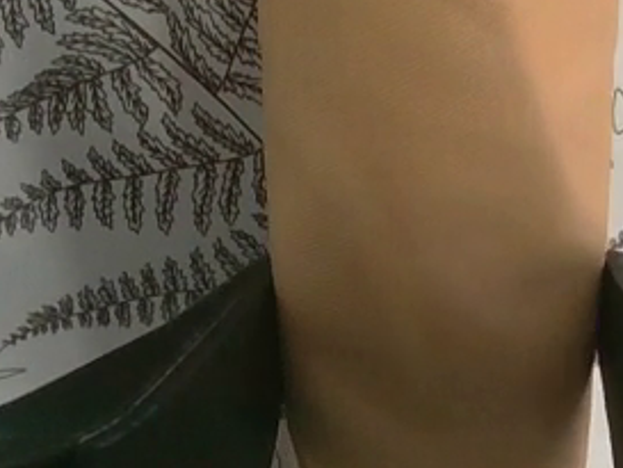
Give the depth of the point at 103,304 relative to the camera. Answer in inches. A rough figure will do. 6 inches
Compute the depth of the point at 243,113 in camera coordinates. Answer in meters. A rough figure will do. 0.14 meters
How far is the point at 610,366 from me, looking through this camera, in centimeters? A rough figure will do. 13 centimeters
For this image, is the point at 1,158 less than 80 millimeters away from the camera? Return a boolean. false
